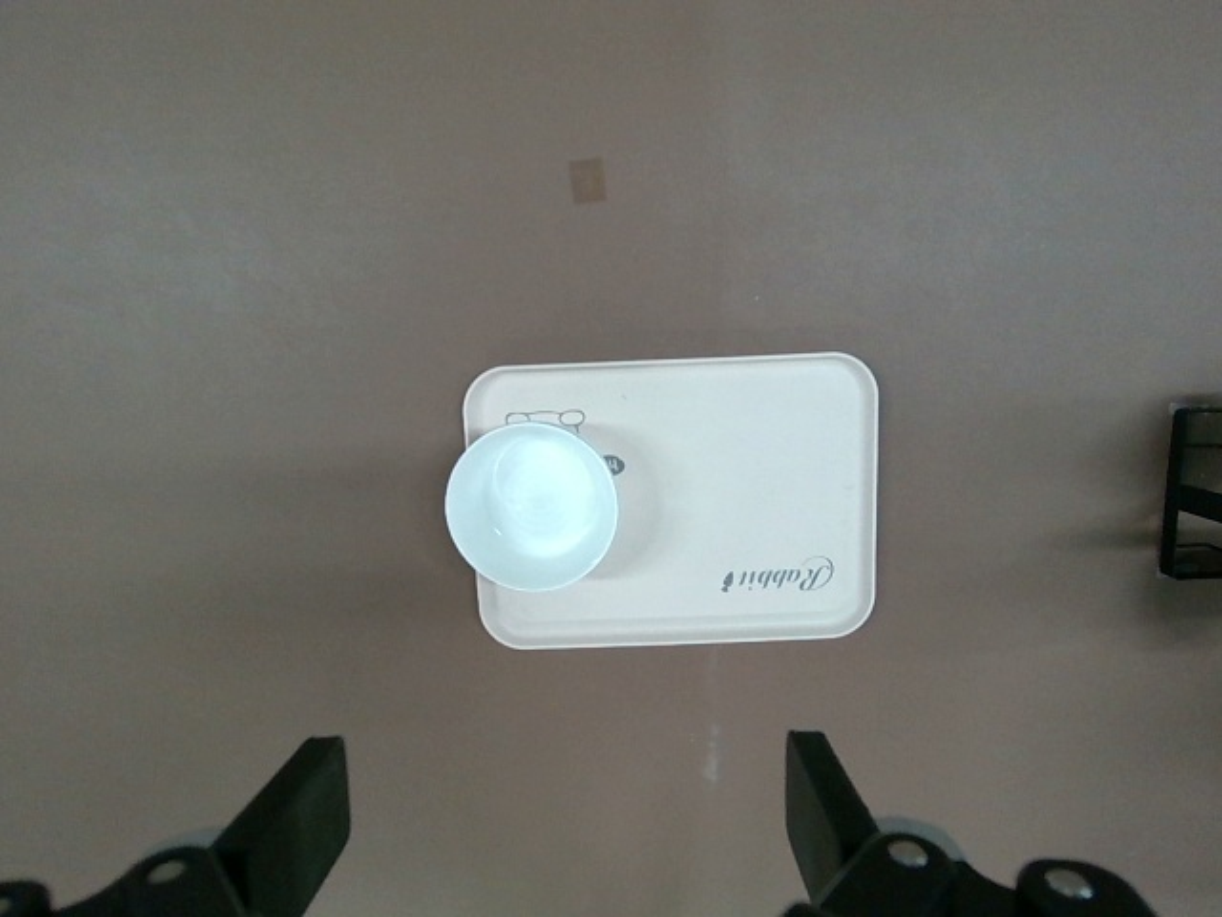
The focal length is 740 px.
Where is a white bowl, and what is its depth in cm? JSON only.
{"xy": [531, 505], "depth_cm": 55.3}
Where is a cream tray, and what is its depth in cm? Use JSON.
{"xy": [764, 480], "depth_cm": 56.2}
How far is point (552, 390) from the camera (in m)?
0.552
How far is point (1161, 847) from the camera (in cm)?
60.9
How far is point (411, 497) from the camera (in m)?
0.569
